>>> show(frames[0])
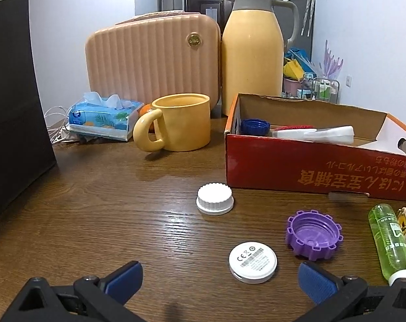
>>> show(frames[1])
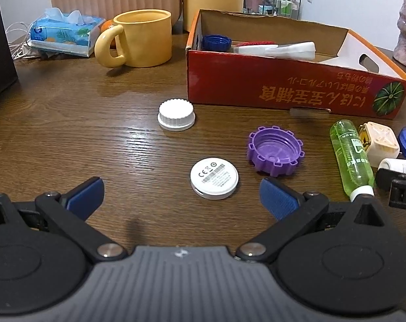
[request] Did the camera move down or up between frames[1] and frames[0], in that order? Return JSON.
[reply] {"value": "up"}
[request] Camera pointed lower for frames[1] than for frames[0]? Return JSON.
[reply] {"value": "yes"}
